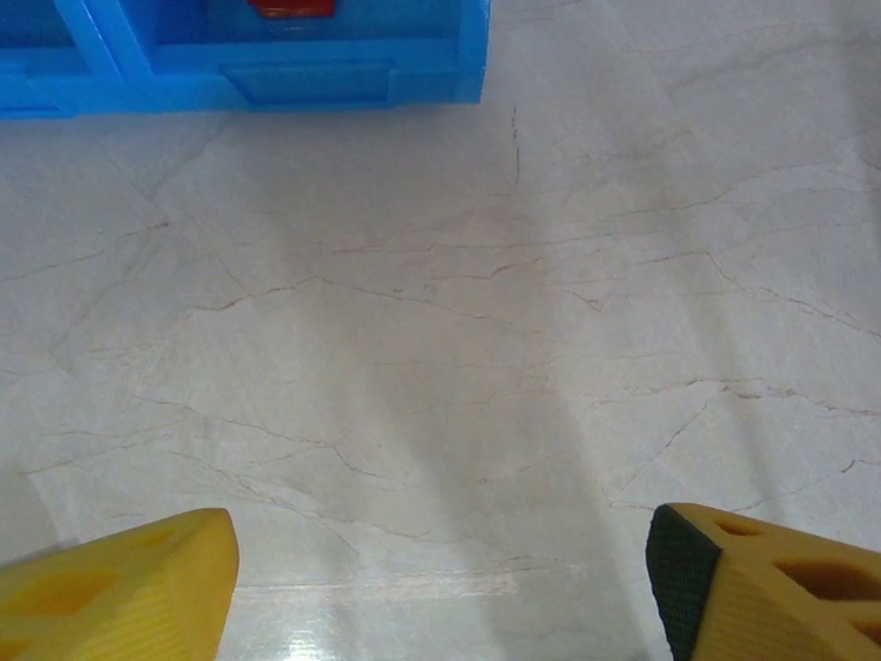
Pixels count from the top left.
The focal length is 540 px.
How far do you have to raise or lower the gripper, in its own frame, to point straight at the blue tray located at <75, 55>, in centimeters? For the arm to point straight at the blue tray located at <75, 55>, its up/down shift in gripper coordinates is 7.7 cm up.
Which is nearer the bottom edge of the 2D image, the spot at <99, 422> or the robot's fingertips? The robot's fingertips are closer to the bottom edge than the spot at <99, 422>.
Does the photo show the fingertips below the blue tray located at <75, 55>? Yes.
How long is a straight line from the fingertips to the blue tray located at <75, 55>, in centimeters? Around 24.6 cm to the blue tray located at <75, 55>.
